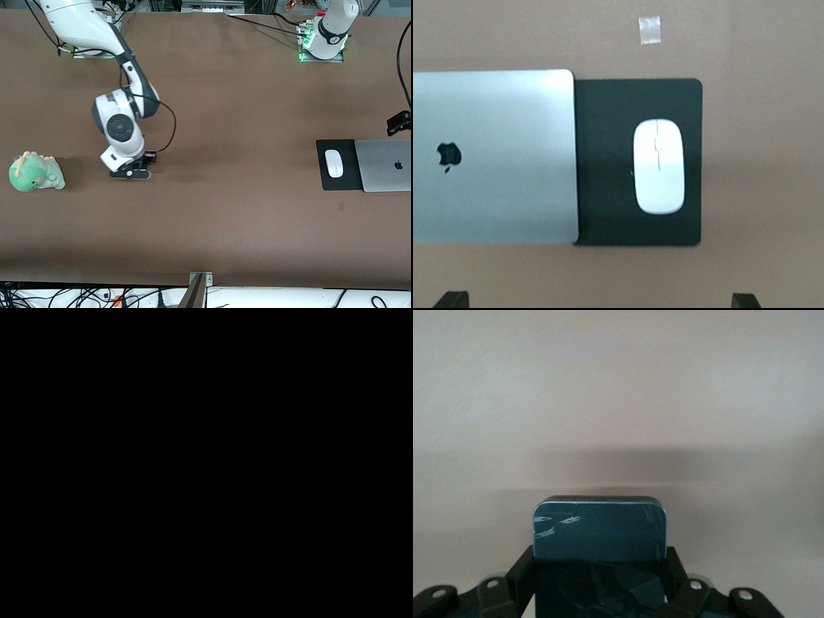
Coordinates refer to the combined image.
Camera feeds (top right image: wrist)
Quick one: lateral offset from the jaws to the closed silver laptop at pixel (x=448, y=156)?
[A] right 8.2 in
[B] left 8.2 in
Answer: [B]
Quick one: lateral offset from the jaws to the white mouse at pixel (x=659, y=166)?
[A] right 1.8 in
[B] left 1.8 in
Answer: [A]
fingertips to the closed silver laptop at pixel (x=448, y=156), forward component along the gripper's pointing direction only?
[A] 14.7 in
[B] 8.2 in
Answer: [A]
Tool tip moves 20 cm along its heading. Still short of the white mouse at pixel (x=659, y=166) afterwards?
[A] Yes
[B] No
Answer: [A]
